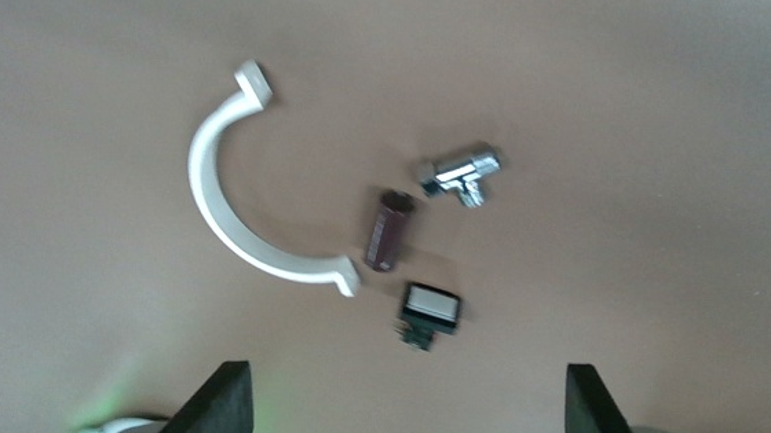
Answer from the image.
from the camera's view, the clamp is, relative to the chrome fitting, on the left.
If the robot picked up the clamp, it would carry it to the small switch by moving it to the right in the frame.
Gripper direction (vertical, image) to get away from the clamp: down.
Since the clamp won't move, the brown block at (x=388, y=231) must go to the left in the image to meet it.
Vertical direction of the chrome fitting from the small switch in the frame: up
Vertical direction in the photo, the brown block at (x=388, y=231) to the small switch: down.
